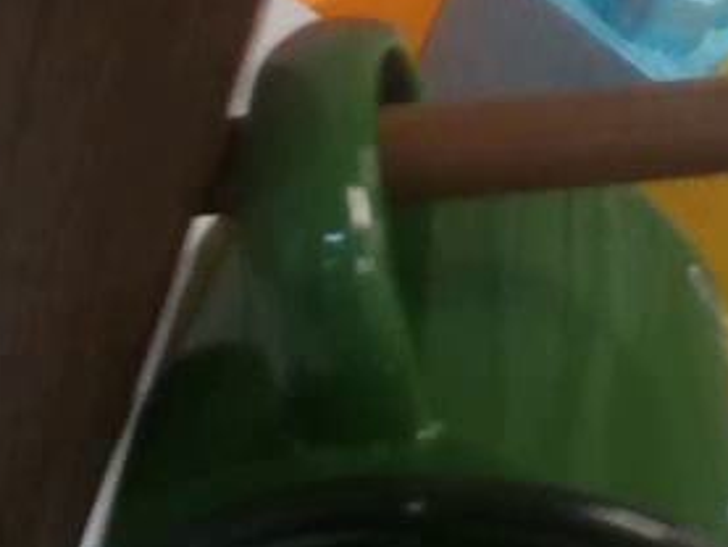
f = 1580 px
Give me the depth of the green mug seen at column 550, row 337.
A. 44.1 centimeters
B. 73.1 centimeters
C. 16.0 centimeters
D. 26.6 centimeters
C
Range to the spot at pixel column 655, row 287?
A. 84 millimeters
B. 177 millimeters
B
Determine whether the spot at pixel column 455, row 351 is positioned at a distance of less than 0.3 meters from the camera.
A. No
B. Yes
B
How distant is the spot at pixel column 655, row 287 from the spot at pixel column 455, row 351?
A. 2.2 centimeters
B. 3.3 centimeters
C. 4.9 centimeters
B
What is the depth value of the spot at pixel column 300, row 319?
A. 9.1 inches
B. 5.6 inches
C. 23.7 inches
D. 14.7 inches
B
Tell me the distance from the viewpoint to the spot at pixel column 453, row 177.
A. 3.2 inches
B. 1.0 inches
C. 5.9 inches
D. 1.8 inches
C
